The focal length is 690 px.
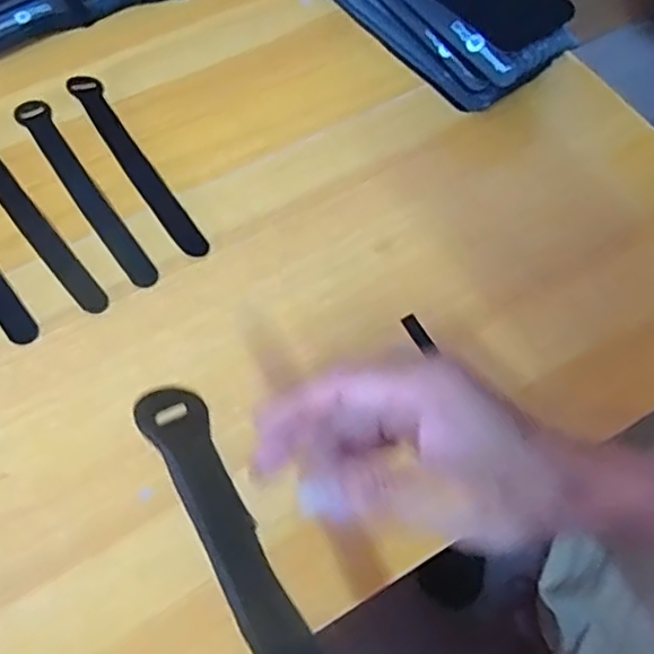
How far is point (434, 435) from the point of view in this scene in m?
0.280

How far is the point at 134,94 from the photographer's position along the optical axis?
545 mm

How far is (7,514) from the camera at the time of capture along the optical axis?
394 millimetres

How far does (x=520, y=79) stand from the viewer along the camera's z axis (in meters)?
0.503

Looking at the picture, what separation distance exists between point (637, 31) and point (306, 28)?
1.082m

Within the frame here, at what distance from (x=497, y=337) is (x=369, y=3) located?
299 millimetres

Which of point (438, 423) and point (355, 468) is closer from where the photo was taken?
point (438, 423)

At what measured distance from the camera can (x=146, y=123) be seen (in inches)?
21.10

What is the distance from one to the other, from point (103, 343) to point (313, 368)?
0.457ft

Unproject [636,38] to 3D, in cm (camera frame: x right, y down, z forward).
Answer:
(62.7, -58.8, 140.8)

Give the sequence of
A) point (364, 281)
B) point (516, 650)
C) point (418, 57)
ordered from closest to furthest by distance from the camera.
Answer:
point (364, 281)
point (418, 57)
point (516, 650)

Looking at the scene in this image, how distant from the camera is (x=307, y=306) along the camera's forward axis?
1.533 ft

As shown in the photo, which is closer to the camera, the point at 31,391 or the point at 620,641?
the point at 31,391

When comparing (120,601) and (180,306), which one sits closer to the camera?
(120,601)

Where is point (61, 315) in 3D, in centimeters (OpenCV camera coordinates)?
(-17.8, -0.8, 45.3)

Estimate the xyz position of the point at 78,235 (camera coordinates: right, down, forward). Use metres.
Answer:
(-0.178, -0.066, 0.480)

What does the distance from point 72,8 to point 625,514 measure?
0.553 m

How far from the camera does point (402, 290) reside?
472mm

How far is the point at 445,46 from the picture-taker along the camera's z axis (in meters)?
0.518

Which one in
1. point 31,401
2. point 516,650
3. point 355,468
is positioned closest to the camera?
point 355,468

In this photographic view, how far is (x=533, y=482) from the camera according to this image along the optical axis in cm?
27.7

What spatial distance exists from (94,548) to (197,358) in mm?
129

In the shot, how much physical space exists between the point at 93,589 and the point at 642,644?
360mm
